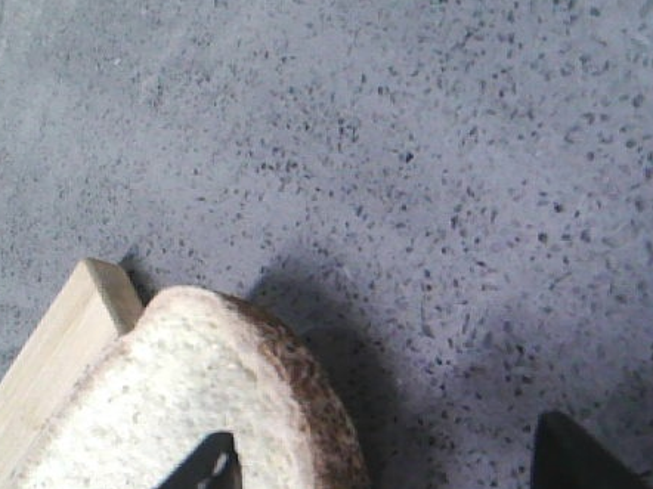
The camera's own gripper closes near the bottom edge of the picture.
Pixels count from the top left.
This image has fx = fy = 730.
Along where the gripper points, the separation between its tips and the bread near (x=203, y=365) is 6cm.
The lateral correction needed for the bread near (x=203, y=365) is to the left.
